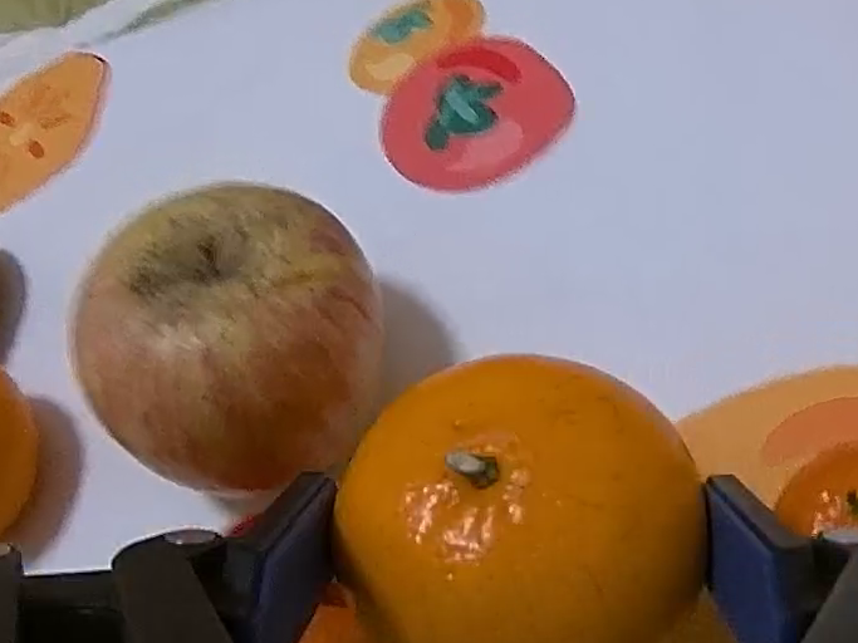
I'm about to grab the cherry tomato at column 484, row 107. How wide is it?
~5.7 cm
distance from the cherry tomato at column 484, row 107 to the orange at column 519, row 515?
~18.4 cm
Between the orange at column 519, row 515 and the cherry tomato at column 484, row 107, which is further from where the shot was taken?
The cherry tomato
